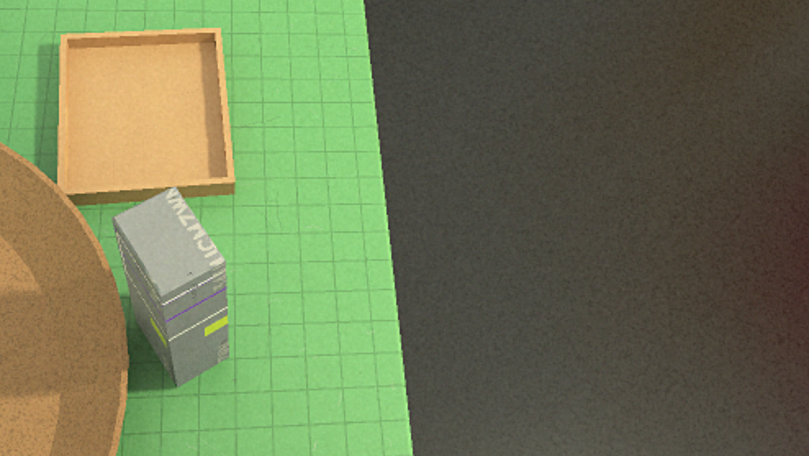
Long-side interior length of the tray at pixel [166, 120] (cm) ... 9
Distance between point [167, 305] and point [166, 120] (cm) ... 16
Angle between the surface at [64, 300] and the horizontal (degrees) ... 35
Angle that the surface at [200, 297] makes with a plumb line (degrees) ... 0
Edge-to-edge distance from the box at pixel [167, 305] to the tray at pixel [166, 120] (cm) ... 5
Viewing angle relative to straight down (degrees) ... 30
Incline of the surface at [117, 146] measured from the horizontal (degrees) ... 0
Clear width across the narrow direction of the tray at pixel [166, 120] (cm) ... 8
